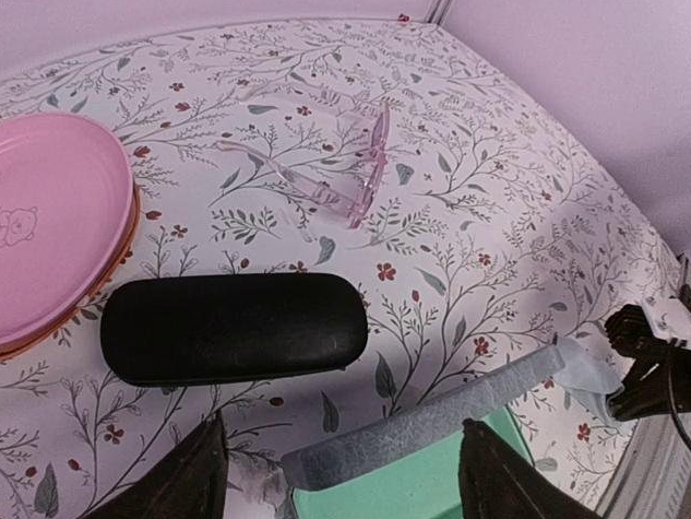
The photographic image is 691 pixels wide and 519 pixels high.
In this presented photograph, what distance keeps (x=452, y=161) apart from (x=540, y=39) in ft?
1.483

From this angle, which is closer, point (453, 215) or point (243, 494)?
point (243, 494)

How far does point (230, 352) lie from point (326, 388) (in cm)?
6.9

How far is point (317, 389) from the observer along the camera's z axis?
22.3cm

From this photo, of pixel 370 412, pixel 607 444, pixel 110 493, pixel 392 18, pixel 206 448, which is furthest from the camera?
pixel 392 18

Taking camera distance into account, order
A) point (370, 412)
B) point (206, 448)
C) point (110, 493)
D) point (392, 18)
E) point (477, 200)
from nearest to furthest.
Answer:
1. point (206, 448)
2. point (110, 493)
3. point (370, 412)
4. point (477, 200)
5. point (392, 18)

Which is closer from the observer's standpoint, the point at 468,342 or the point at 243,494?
the point at 243,494

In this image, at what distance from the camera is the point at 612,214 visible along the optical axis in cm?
46.8

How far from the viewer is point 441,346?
0.264 meters

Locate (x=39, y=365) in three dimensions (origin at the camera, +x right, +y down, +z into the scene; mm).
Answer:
(-191, 67, 172)

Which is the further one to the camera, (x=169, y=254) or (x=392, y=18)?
(x=392, y=18)

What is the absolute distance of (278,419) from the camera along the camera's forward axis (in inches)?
8.11

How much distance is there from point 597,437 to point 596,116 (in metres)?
0.575

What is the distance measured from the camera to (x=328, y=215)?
300mm

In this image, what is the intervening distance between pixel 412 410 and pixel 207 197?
0.220 m

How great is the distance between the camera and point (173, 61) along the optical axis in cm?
36.5

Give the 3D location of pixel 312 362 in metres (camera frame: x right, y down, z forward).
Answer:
(-0.018, 0.058, 0.203)

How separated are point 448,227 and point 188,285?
9.16 inches

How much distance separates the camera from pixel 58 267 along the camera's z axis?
0.194m

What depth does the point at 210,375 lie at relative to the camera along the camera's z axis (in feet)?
0.611

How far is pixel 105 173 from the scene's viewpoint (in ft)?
0.761

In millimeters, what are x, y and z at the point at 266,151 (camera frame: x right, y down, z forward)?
(-71, -97, 321)

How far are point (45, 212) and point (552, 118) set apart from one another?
75.2 centimetres
